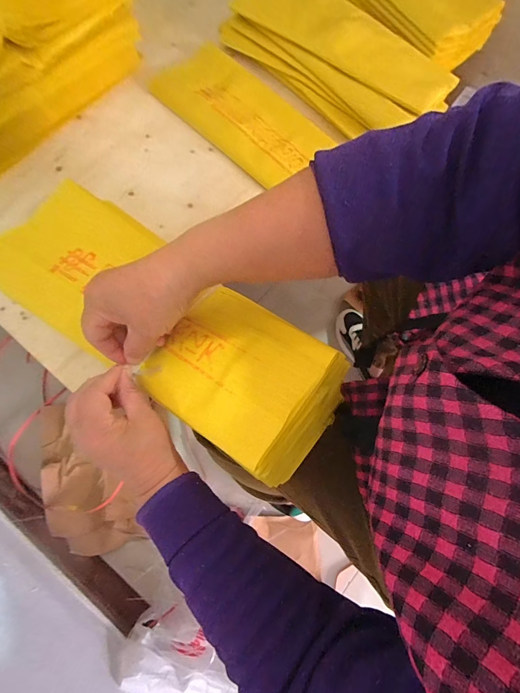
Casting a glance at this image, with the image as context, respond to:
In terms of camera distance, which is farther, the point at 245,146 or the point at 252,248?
the point at 245,146

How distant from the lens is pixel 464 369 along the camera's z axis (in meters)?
0.180

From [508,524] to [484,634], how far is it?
48mm

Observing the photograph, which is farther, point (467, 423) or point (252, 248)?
point (252, 248)

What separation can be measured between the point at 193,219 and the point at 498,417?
0.480 meters

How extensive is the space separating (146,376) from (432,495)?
0.265 m

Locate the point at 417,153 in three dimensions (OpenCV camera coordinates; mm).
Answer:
(103, -120, 222)

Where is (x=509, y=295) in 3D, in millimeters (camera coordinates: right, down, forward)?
(174, -33, 219)

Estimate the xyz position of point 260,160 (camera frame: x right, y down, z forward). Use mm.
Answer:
(7, -267, 540)

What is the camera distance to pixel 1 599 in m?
0.493

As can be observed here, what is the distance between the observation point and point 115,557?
726 millimetres

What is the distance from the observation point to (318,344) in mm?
290

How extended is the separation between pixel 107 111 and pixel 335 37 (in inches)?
14.64

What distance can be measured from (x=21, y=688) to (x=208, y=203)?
710 mm

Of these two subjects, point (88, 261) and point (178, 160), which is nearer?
point (88, 261)

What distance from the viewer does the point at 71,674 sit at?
1.511 feet

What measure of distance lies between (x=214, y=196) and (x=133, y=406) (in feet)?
1.175

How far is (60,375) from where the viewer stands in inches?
17.75

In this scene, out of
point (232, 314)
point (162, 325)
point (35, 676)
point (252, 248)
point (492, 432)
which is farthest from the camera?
point (35, 676)

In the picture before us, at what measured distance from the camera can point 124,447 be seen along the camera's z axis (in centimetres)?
27.6

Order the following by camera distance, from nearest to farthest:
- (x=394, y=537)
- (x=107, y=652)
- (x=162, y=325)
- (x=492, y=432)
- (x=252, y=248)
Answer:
(x=492, y=432) < (x=394, y=537) < (x=252, y=248) < (x=162, y=325) < (x=107, y=652)

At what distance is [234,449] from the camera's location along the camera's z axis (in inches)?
9.94

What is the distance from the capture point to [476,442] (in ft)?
0.529
